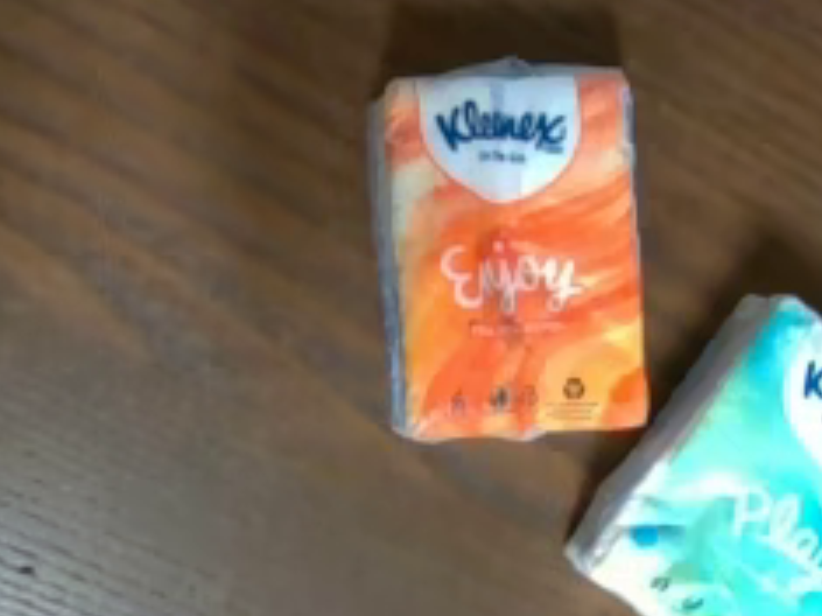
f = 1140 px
Distance of the orange Kleenex pack from the lens?
Answer: Roughly 9.0 inches
How wide is the orange Kleenex pack where the fingers would close on it?
Answer: Roughly 2.1 inches
how long is the thing, the orange Kleenex pack
Answer: Roughly 3.0 inches
